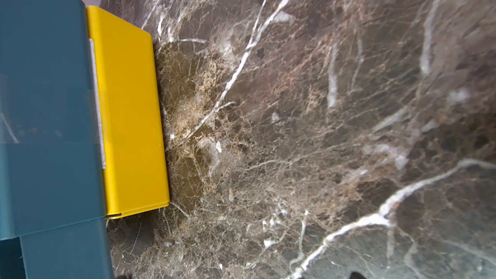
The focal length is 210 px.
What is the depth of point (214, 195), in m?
0.231
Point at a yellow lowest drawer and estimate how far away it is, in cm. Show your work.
Location: (120, 44)
Endpoints: (119, 18), (139, 212)
Apparent size = √((139 - 119)² + (212 - 18)²) = 195 px
Real size ≈ 20.4 cm
Depth = focal length × real size / apparent size = 210 × 20.4 / 195 = 22.0 cm
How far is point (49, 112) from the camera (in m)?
0.178
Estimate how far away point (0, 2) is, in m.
0.164
